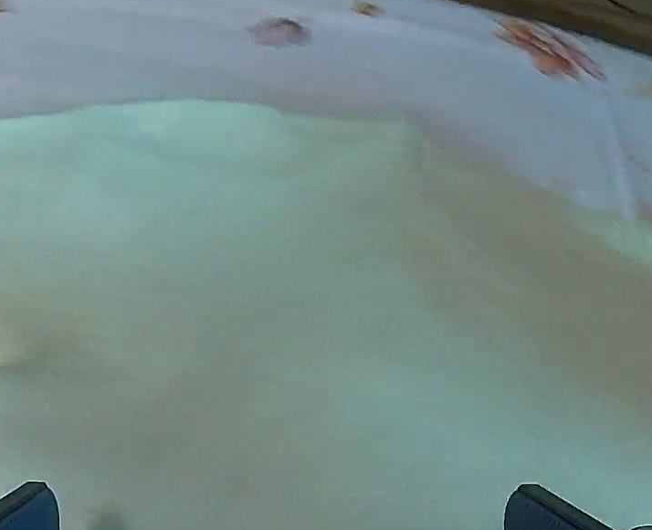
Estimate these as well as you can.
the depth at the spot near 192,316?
21.9 cm

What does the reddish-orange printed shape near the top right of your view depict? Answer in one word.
Flower

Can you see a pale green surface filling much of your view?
Yes, a pale green surface fills much of my view.

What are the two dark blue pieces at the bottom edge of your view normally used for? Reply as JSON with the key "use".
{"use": "gripping and holding objects"}

